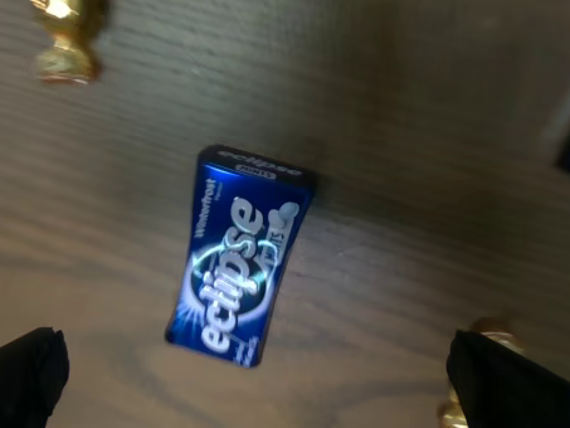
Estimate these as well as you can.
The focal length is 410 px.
Relative to the jaws, the side-to-side position of the dark blue mint box located at (254,190) is 0.004 metres to the left.
The gripper's vertical error to the dark blue mint box located at (254,190), expressed in its own frame, is 0.011 metres up.
The approach depth from the fingertips to the dark blue mint box located at (254,190) is about 0.054 metres.
